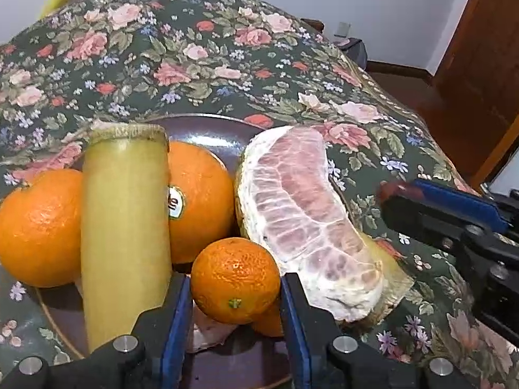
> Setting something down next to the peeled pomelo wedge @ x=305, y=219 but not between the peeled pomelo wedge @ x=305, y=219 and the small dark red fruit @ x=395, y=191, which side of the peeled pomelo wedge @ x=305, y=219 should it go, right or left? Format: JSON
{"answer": "left"}
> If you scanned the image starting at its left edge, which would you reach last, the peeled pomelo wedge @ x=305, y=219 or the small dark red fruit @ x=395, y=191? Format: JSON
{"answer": "the small dark red fruit"}
